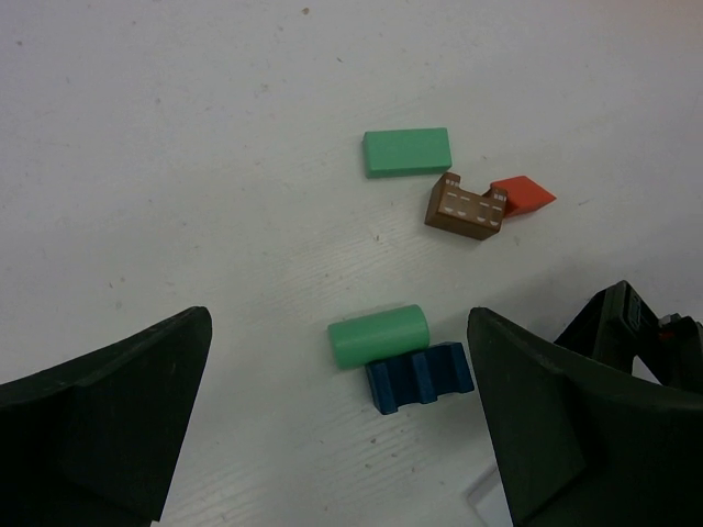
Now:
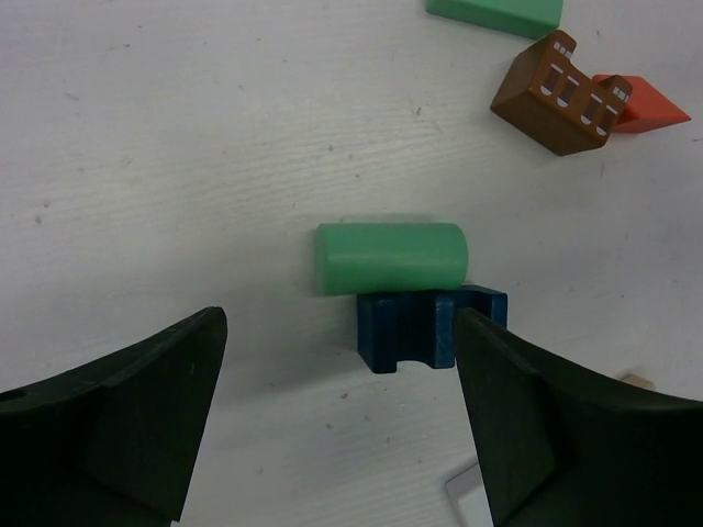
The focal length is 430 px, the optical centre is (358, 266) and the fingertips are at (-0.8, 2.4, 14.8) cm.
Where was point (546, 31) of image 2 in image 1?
[444, 170]
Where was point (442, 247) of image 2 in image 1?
[408, 322]
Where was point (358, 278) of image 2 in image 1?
[359, 354]
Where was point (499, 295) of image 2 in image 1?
[456, 344]
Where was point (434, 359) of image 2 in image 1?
[422, 398]
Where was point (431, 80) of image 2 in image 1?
[381, 217]
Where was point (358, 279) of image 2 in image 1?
[359, 355]
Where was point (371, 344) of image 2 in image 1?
[376, 395]
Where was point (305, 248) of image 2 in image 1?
[324, 343]
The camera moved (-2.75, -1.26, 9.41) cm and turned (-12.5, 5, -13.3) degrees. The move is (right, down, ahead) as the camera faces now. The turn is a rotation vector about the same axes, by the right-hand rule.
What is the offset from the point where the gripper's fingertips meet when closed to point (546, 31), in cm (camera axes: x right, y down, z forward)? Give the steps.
Same point in image 1: (444, 170)
Lens distortion: small
Corrected for the turn = (444, 170) rotated by (12.5, -5, 13.3) degrees = (442, 88)
Parallax in x = 442 - 546 = -104 px
Pixels from centre = 442 - 358 = 84 px
Depth = (focal length * move right - pixels from centre * move ahead) / parallax = (430 * (-2.75) - 84 * 9.41) / (-104) = (-1182.5 - 790.44) / (-104) = -1972.94 / (-104) = 19.0 cm
Right of the camera: about 8.4 cm
Down from the camera: about -10.6 cm
From the fingertips = (right, down, depth) - fingertips = (8.4, -10.6, 19.0) - (-0.8, 2.4, 14.8) = (9.2, -13.0, 4.2) cm
Between the fingers? no
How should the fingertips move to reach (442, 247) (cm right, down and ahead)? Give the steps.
Same point in image 1: (408, 322)
Lens distortion: small
Corrected for the turn = (408, 322) rotated by (12.5, -5, 13.3) degrees = (367, 234)
Parallax in x = 367 - 442 = -75 px
Pixels from centre = 367 - 358 = 9 px
Depth = (focal length * move right - pixels from centre * move ahead) / parallax = (430 * (-2.75) - 9 * 9.41) / (-75) = (-1182.5 - 84.69) / (-75) = -1267.19 / (-75) = 16.9 cm
Right of the camera = (x - centre x) * depth / focal length = (442 - 358) * 16.9 / 430 = 3.3 cm
Down from the camera = (y - centre y) * depth / focal length = (247 - 266) * 16.9 / 430 = -0.7 cm
From the fingertips = (right, down, depth) - fingertips = (3.3, -0.7, 16.9) - (-0.8, 2.4, 14.8) = (4.1, -3.1, 2.1) cm
Between the fingers? no
